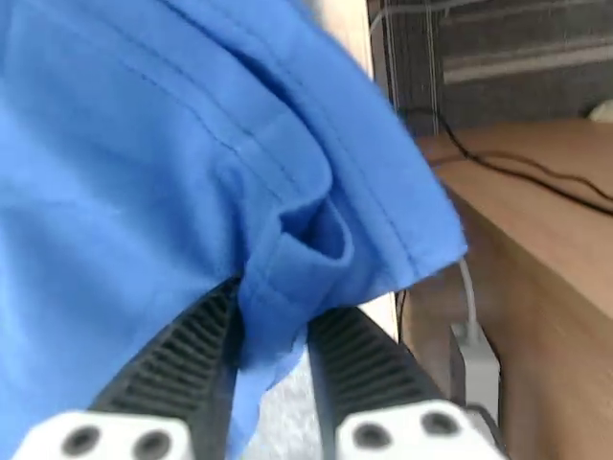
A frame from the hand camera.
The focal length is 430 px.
1. At what distance from the camera does pixel (569, 216) appear? I need it in cm. Digits only.
36.5
2. Estimate depth: pixel (65, 427). I need it in cm. Digits only.
7.4
3. Give the depth of pixel (338, 402) relative to the camera. I need it in cm. Digits only.
8.5
